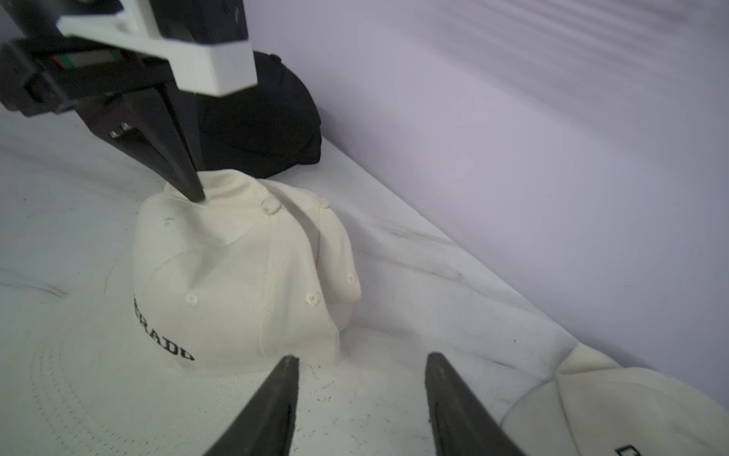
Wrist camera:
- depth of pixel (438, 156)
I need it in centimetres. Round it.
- 39 centimeters
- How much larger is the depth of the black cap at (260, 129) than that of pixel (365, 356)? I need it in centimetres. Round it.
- 9 centimeters
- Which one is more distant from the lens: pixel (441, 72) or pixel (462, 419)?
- pixel (441, 72)
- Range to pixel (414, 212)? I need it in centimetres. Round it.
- 42 centimeters
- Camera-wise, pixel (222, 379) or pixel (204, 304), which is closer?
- pixel (204, 304)
